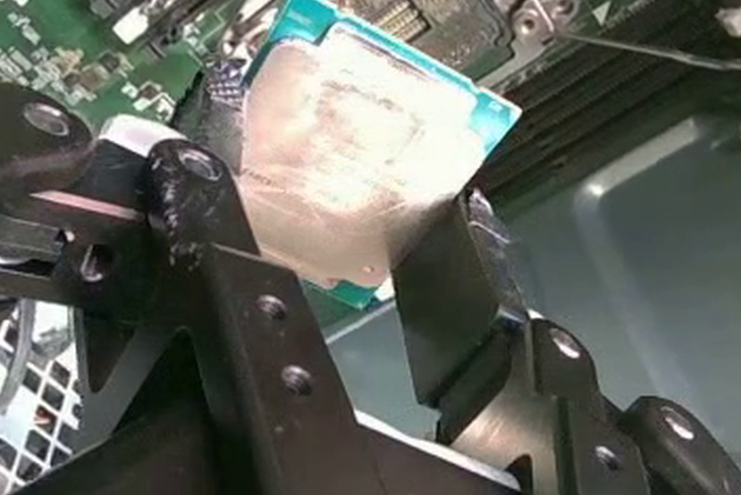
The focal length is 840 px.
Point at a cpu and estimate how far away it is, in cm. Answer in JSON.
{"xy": [356, 152], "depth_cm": 14.0}
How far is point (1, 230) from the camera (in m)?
0.10
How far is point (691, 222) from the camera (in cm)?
26.6
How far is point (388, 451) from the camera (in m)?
0.09
